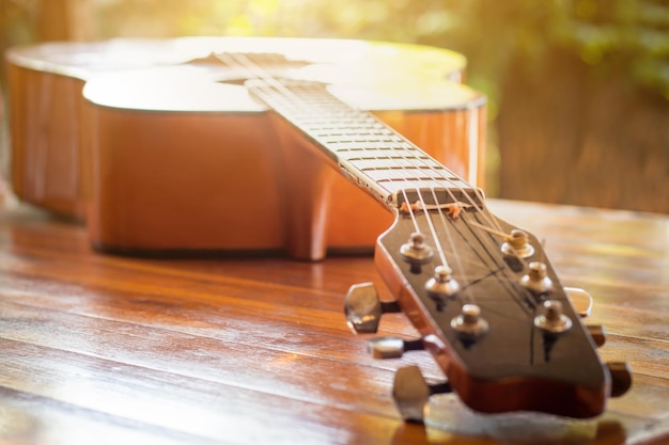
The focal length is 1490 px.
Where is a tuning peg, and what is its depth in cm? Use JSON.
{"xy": [414, 393], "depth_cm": 70.7}
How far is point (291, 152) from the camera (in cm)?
106.3
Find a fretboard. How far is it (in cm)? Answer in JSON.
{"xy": [362, 146], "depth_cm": 91.2}
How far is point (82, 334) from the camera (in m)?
0.885
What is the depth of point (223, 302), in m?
0.974
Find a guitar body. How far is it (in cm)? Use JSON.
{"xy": [220, 143], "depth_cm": 108.5}
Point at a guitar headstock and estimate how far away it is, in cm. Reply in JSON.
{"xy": [489, 315], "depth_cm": 69.5}
